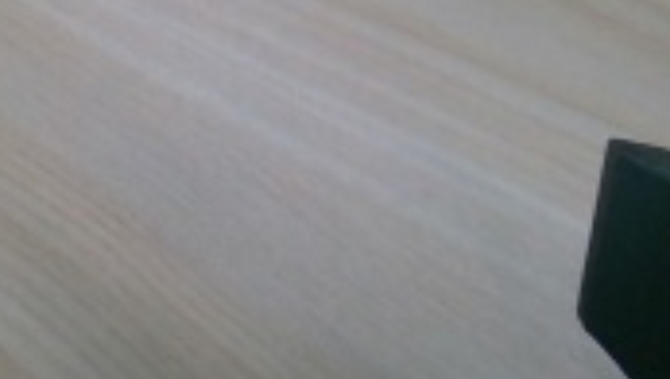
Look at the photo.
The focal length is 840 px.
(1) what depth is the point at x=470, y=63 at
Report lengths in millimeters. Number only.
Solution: 162
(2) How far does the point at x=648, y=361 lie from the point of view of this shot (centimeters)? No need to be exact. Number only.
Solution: 9
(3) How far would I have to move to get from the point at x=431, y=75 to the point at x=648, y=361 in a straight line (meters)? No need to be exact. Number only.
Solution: 0.08
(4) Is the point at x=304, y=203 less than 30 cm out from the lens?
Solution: yes
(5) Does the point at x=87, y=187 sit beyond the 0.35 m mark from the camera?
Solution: no
